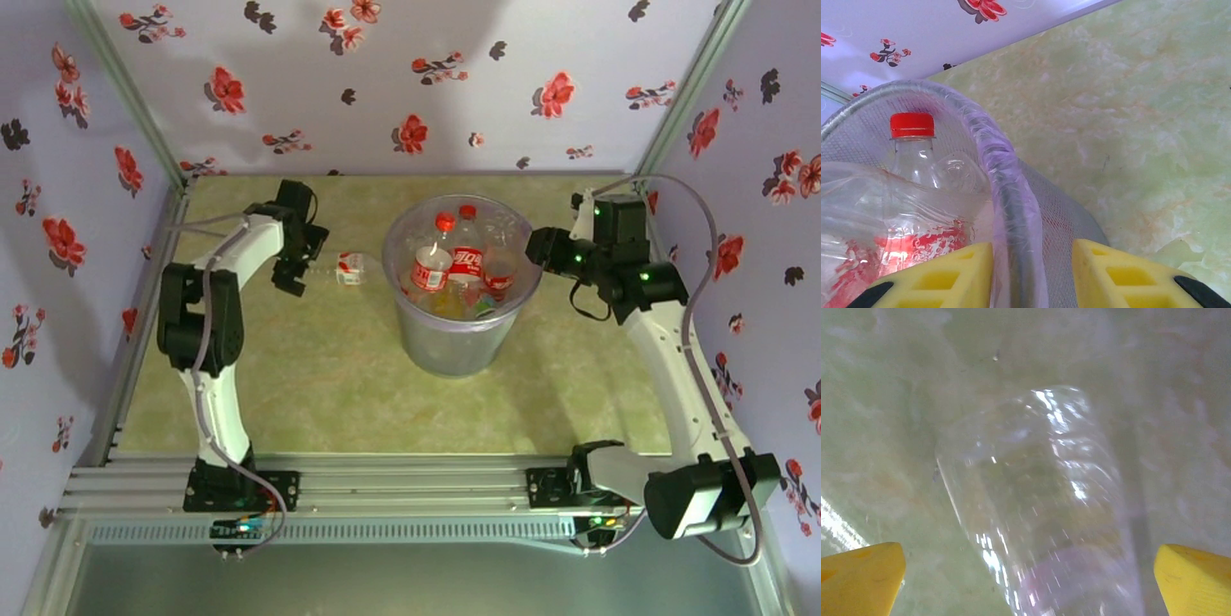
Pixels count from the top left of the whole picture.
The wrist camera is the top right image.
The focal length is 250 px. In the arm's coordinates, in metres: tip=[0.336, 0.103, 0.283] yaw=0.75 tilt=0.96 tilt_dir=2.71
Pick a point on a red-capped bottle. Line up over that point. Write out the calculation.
Red-capped bottle: at (918, 167)
Where the gripper would land: (1032, 251)
Error right in the image ≈ -0.113 m
Error up in the image ≈ 0.066 m
Image right, in the arm's axes = (cos(yaw), sin(yaw)) = (cos(0.75), sin(0.75)) = (0.732, 0.682)
Image up, in the arm's axes = (-sin(yaw), cos(yaw)) = (-0.682, 0.732)
Move = error right · image right + error up · image up = -0.113 · (0.732, 0.682) + 0.066 · (-0.682, 0.732) = (-0.128, -0.029) m
Goal = tip + move = (0.336, 0.103) + (-0.128, -0.029) = (0.208, 0.074) m
Length of the move = √((-0.128)² + (-0.029)²) = 0.131 m
Lined up before the move (within 0.02 m)? 0.131 ≥ 0.02, so no
